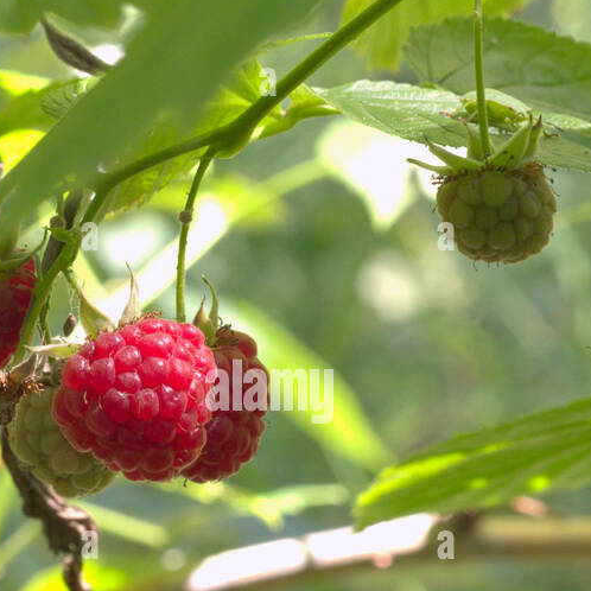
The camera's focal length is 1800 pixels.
| the red raspberry near (139, 398) aperture needed | 16 mm |
| width (the unripe green raspberry near (499, 213)) | 12 mm |
